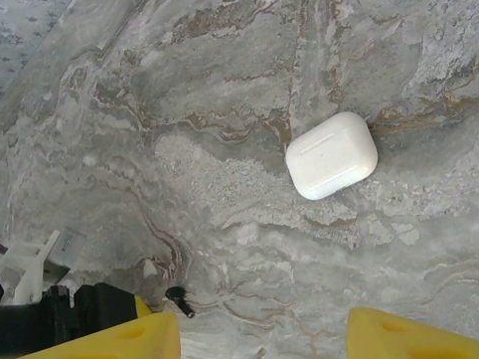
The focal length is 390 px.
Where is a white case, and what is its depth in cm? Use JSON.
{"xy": [331, 154], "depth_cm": 24.0}
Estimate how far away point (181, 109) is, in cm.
37.3
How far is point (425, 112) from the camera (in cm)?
22.7
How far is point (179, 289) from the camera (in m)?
0.345
